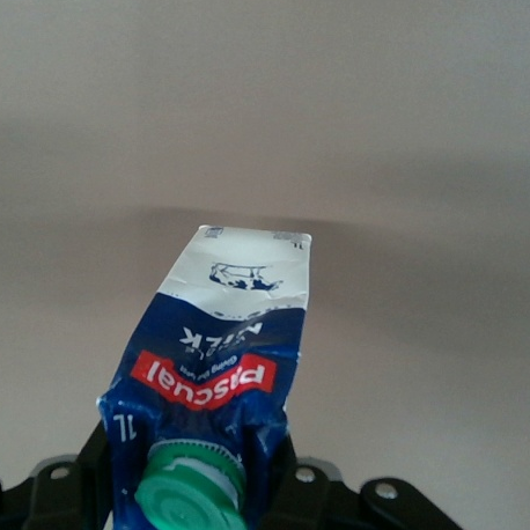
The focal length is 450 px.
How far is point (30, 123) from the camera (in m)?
0.377
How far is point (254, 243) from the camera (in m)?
0.222
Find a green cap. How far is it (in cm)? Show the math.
Location: (190, 494)
Edges: (135, 494), (243, 494)
Apparent size = 243 − 135 = 108 px
Physical size ≈ 2.8 cm
Depth = focal length × physical size / apparent size = 450 × 2.8 / 108 = 11.7 cm
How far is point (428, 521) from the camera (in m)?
0.096
